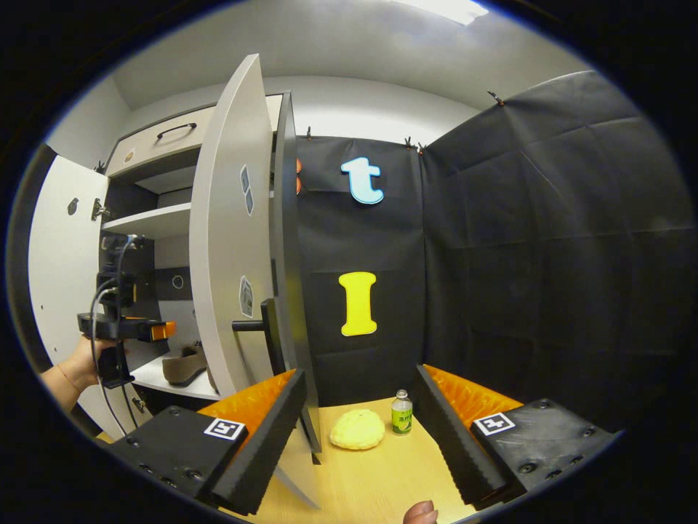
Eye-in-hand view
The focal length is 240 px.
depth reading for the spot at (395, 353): 1.122 m
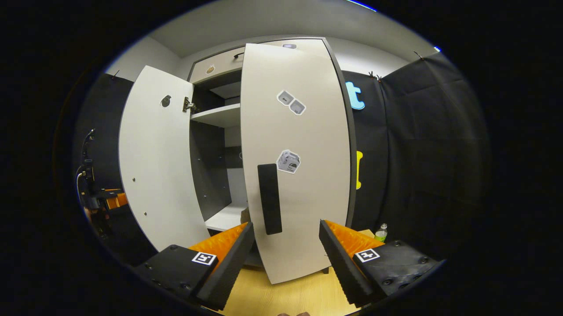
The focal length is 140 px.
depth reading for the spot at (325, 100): 0.315 m
